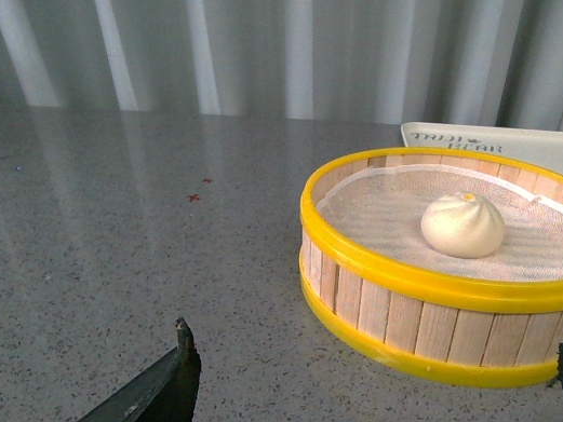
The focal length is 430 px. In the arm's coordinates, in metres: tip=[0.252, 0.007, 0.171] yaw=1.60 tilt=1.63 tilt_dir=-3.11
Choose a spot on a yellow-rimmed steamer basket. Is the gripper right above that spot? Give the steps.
Yellow-rimmed steamer basket: pixel (456, 329)
Where the gripper would land: below the image
Gap right in the image: about 0.053 m
Gap up in the image: about 0.096 m
Image right, in the arm's axes = (cos(yaw), sin(yaw)) = (cos(1.60), sin(1.60)) = (-0.029, 1.000)
Image up, in the arm's axes = (-sin(yaw), cos(yaw)) = (-1.000, -0.029)
Move = gap right * image right + gap up * image up = 0.053 * (-0.029, 1.000) + 0.096 * (-1.000, -0.029) = (-0.098, 0.050) m
Target = tip + move = (0.252, 0.007) + (-0.098, 0.050) = (0.154, 0.057) m
Length of the move = sqrt((-0.098)^2 + 0.050^2) = 0.110 m
Lined up (within 0.02 m)? 0.110 >= 0.02, so no
